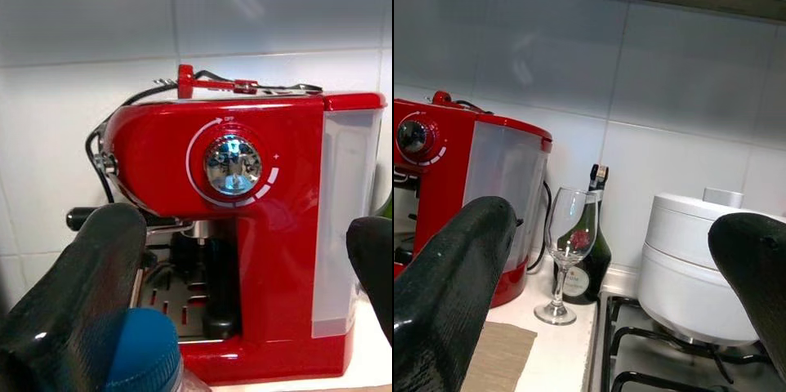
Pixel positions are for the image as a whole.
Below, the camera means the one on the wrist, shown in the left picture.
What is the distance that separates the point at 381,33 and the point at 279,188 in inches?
12.65

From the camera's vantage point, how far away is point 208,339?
33.7cm

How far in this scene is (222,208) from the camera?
0.273m

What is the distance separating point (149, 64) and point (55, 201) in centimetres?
24.6

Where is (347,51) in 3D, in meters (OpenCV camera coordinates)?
(0.205, -0.197, 0.435)

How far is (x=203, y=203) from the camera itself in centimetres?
27.1

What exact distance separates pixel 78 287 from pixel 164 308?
340 mm

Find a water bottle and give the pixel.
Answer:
(143, 350)

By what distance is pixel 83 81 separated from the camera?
45.8 cm

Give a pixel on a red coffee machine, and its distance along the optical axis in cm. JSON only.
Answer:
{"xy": [234, 221], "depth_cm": 29.2}

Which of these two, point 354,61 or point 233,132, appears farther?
point 354,61

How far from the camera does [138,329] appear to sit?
90 mm

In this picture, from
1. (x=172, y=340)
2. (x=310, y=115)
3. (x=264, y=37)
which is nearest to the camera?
(x=172, y=340)

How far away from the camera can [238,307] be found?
0.326 metres

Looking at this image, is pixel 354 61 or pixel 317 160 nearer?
pixel 317 160

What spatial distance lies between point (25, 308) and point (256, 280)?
25.9cm

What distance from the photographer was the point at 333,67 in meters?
0.442

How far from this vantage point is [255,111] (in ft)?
0.815

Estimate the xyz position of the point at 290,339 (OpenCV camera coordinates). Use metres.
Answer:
(0.092, 0.139, 0.316)
